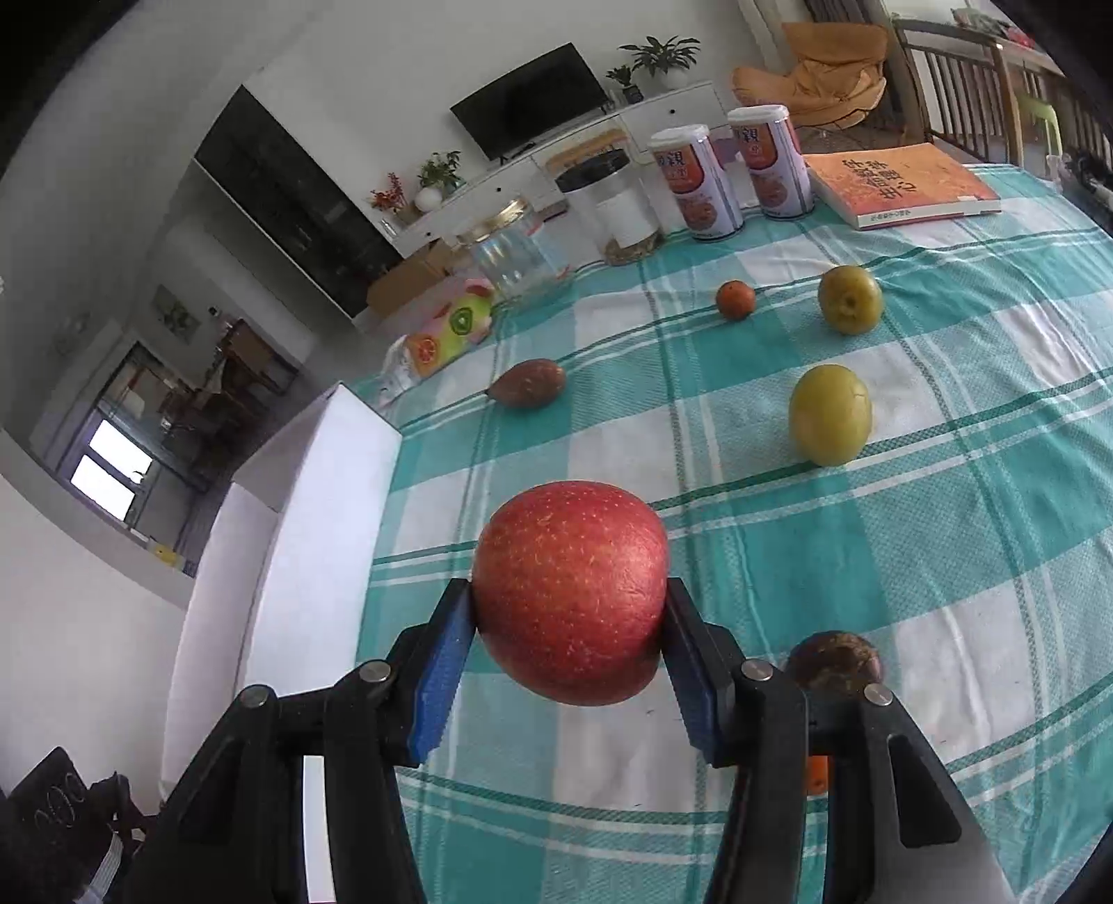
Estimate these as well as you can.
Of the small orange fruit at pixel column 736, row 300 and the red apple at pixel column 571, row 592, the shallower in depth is the red apple.
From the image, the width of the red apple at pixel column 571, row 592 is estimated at 5.0 cm.
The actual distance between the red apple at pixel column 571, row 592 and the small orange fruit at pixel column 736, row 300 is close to 27.9 cm.
